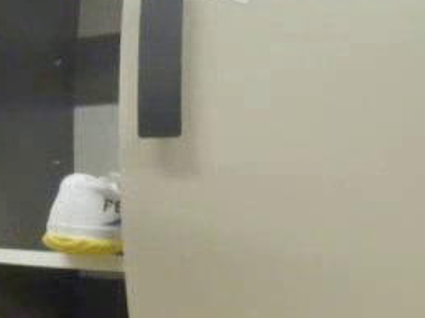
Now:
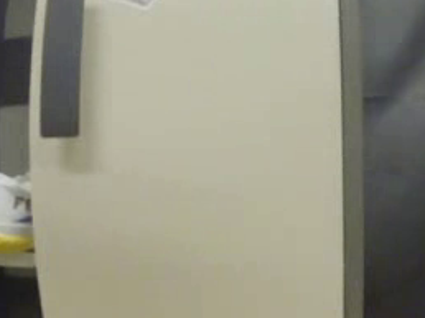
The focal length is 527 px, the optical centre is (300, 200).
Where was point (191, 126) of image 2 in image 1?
[292, 124]
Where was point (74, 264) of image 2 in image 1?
[163, 268]
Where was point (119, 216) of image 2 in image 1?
[215, 217]
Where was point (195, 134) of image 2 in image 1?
[296, 132]
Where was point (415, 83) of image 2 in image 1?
out of view
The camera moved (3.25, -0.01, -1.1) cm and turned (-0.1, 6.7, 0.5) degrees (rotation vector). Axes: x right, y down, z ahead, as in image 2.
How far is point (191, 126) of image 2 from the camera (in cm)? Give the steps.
Same point in image 1: (292, 124)
Lens distortion: too large to triangulate
Depth by eye ≈ 40.8 cm
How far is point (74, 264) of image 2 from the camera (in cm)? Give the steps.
Same point in image 1: (163, 268)
Lens distortion: too large to triangulate
Depth by eye ≈ 40.0 cm
